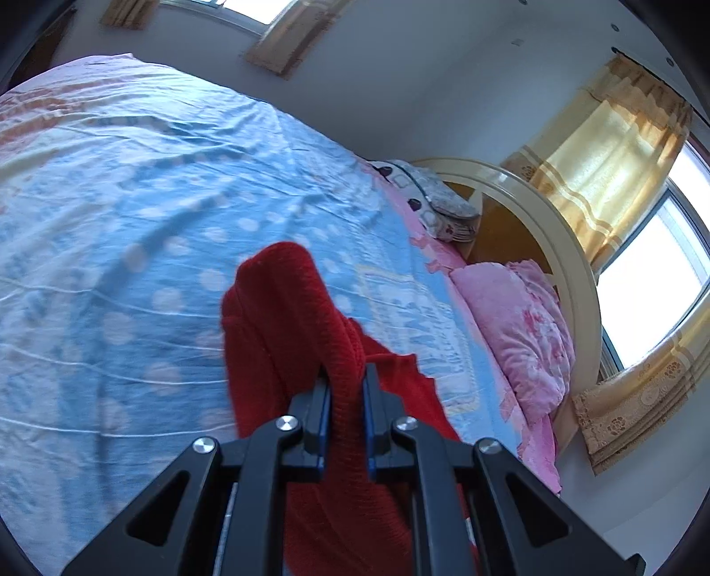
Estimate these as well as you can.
Point to a grey patterned pillow. Answer: column 435, row 199
Camera distance of point column 534, row 114? Answer: 1.003 m from the camera.
distance camera point column 329, row 173 Answer: Approximately 0.718 m.
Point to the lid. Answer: I can't tell, because I don't see any lid.
Point to the cream curved headboard, then give the depth in m. Answer: column 572, row 266, 0.862 m
